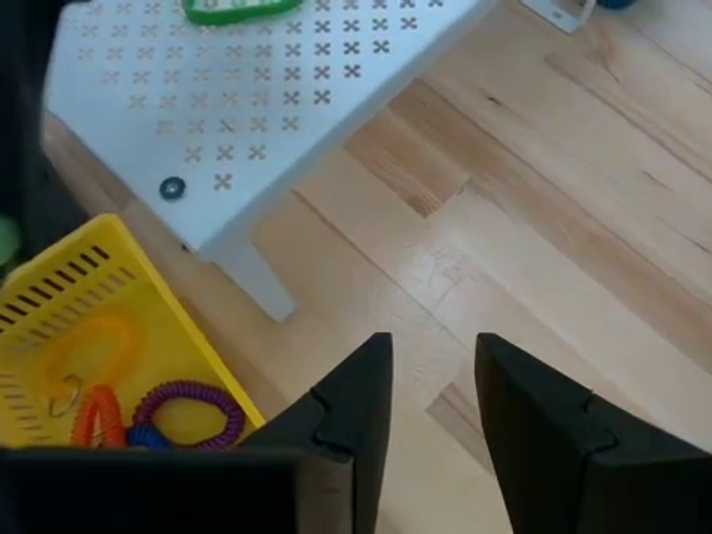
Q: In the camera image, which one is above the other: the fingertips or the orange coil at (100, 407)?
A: the fingertips
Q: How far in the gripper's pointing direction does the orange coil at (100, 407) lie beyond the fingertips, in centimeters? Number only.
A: 11.3
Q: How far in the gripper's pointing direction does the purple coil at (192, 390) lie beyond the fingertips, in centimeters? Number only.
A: 13.2
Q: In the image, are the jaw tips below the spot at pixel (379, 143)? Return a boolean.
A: true
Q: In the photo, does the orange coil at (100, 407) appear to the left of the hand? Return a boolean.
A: true
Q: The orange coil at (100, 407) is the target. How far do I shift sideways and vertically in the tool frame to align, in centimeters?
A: left by 16.1 / down by 9.9
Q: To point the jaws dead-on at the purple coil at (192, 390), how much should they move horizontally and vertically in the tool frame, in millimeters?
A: left by 120 / down by 102
